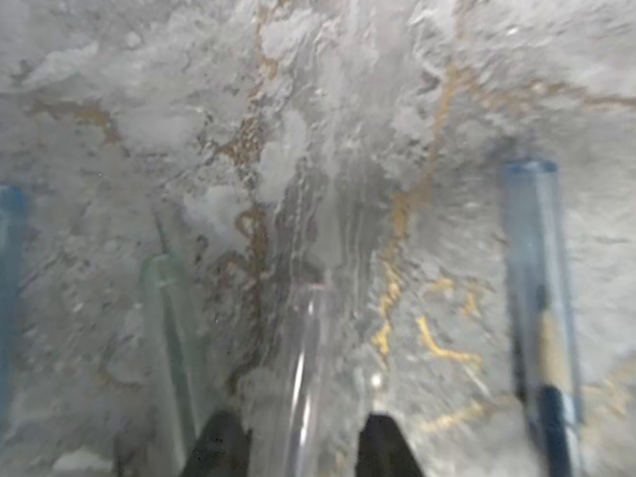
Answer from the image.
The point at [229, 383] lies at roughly 0.123 m from the camera.
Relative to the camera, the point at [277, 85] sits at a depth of 0.116 m.
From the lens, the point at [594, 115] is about 0.124 m away.
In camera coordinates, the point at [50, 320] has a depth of 0.117 m.
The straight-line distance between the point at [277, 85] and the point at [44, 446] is 0.074 m.
